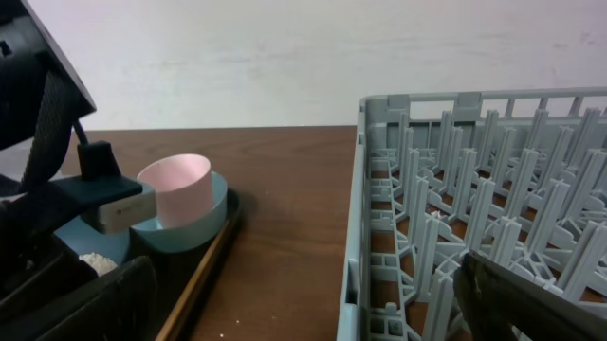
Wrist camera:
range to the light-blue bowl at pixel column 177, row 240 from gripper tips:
26 cm
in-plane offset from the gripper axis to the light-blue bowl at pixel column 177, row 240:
left 13 cm, then down 13 cm
